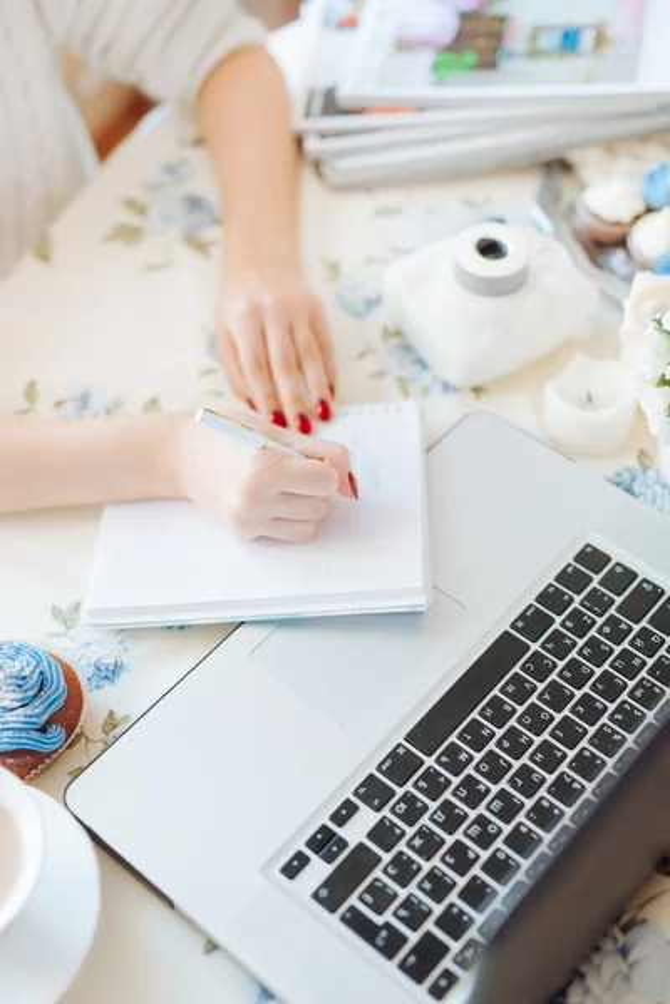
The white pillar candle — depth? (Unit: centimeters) about 96.4 cm
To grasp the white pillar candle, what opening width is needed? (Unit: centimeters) about 5.5 cm
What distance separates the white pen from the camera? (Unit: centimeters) about 90.2 cm
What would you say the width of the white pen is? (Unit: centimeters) about 0.8 cm
